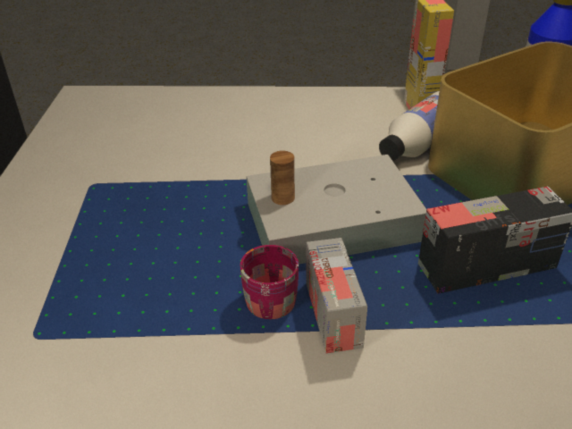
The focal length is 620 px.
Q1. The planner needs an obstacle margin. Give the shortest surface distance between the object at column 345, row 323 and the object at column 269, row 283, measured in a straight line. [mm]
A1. 11

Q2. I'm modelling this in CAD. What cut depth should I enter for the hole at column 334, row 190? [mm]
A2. 4

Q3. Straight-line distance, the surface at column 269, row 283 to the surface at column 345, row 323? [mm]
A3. 76

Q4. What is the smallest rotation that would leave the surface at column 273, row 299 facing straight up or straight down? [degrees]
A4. 87

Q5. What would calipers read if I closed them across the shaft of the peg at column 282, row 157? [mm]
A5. 26

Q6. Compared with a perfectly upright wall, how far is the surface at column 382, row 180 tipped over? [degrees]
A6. 90

